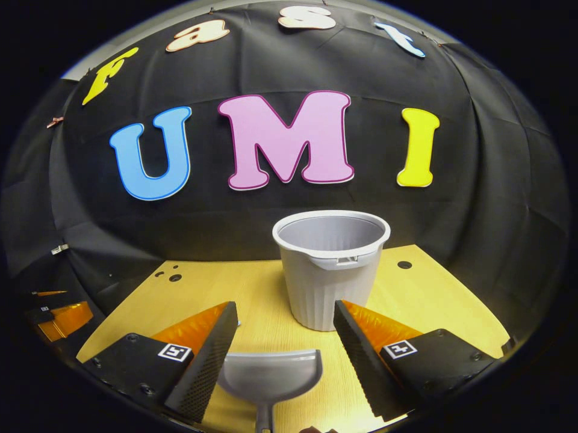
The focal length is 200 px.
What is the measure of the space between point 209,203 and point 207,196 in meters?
0.027

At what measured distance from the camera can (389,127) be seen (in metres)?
0.440

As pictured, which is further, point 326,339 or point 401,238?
point 401,238

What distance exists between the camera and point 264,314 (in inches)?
16.36

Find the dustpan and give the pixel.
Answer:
[271, 376]

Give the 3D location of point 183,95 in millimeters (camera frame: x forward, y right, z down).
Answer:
(390, -298, -403)

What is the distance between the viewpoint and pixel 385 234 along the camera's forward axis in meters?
0.292

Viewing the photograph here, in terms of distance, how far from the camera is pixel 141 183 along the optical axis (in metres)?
0.490

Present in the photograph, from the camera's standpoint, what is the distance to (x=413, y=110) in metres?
0.402

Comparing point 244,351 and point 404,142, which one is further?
point 404,142

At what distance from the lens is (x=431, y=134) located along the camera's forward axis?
1.414 ft

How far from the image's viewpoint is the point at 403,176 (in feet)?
1.654

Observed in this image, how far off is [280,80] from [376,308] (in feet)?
2.273

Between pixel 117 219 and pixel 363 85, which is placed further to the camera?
pixel 117 219

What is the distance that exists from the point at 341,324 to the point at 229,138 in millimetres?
517

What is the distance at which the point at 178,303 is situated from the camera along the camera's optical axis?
44.9 centimetres

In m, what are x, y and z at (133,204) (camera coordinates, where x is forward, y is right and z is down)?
(0.525, -0.557, -0.055)

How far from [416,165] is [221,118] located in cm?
59.1

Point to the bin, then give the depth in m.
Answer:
(331,267), 0.255 m
